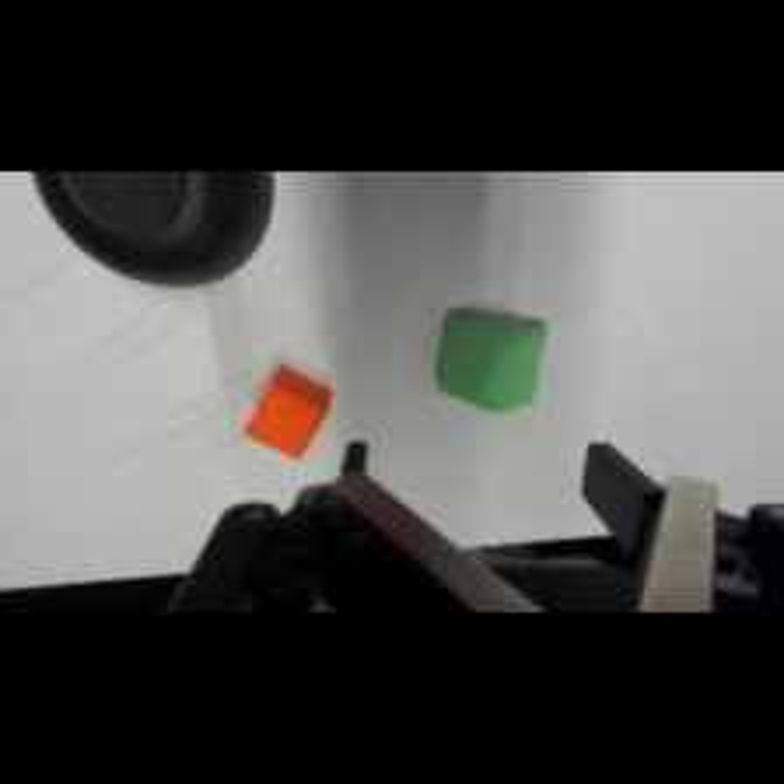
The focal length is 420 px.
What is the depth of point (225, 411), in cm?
41.5
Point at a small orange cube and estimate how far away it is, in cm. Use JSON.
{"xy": [288, 411], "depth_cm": 36.9}
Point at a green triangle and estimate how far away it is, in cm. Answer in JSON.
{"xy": [491, 355], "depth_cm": 37.0}
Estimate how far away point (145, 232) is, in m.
0.303
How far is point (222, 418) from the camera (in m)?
0.417
